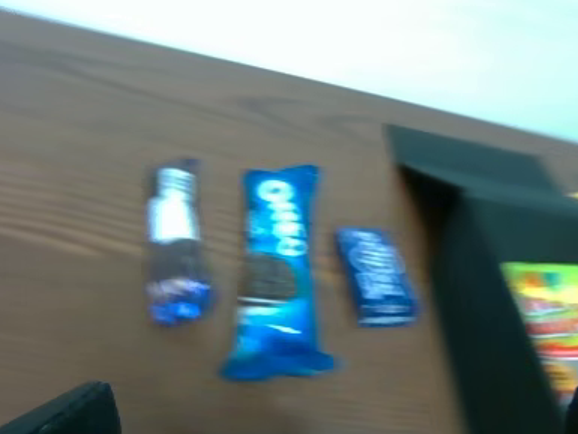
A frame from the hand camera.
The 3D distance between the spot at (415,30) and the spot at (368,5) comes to 2.5 in.
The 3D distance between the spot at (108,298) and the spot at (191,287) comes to 2.1 in.
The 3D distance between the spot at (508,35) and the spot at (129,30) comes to 17.8 in.
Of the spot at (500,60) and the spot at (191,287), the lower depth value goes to the spot at (191,287).
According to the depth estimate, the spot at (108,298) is 11.6 in from the camera.
